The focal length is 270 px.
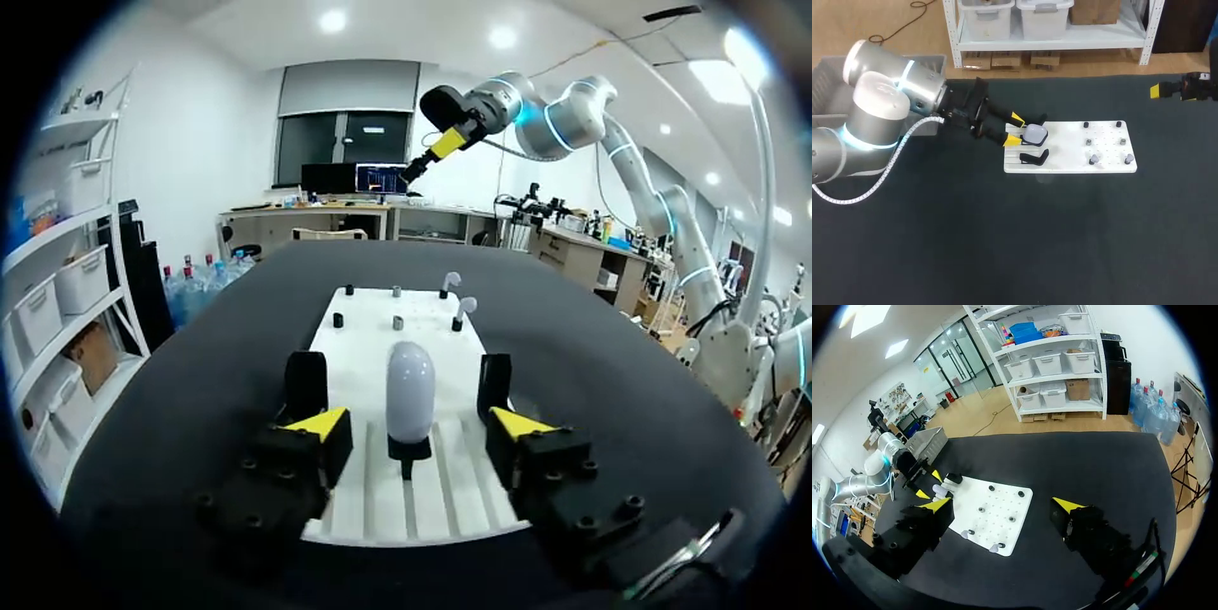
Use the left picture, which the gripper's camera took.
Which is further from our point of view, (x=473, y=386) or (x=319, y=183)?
(x=319, y=183)

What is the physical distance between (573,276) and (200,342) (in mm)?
2011

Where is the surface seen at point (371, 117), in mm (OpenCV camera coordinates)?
(-507, -2069, 2300)

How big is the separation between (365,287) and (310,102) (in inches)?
118.81

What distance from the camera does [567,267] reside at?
1.647 m

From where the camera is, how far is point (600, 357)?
0.847 feet

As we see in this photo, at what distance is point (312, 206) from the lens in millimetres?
2014

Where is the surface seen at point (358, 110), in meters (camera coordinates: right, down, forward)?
(-0.638, -2.119, 2.221)

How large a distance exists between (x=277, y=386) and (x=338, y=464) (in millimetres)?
126

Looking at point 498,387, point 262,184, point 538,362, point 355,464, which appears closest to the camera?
point 355,464

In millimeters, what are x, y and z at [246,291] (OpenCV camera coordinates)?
(-254, -27, 337)

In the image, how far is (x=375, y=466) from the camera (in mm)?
128

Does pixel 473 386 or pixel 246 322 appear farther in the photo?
pixel 246 322

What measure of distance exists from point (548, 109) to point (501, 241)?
7.246ft

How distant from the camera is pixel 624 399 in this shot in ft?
0.625

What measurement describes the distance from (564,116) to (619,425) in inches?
17.90

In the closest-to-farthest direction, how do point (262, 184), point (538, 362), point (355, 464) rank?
point (355, 464) → point (538, 362) → point (262, 184)

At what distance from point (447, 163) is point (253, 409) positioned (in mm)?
2727

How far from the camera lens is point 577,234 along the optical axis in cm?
182.4

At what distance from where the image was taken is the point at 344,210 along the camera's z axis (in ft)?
6.675

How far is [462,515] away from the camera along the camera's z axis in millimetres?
103

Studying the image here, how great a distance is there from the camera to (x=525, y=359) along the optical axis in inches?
9.85
